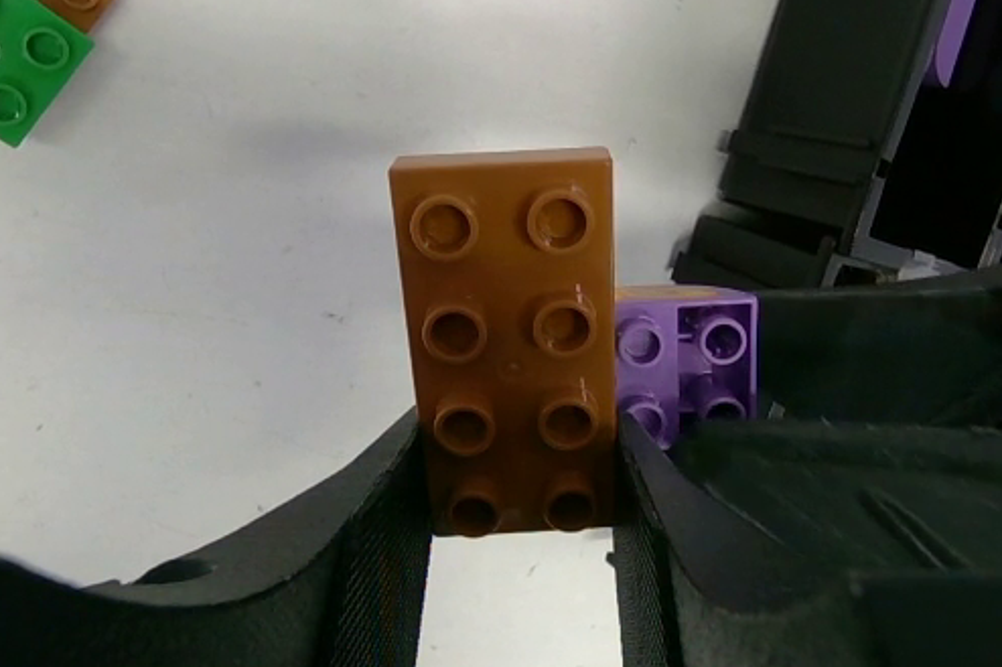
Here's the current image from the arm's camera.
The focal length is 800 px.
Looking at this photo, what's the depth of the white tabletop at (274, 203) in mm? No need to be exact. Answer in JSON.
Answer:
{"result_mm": 251}
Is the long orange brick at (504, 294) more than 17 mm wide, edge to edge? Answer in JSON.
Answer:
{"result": true}
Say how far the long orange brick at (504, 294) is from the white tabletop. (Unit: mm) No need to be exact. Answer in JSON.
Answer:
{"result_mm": 155}
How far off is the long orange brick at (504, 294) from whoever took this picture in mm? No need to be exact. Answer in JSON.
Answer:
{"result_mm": 124}
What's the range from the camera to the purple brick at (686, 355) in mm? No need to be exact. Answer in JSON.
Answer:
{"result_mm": 159}
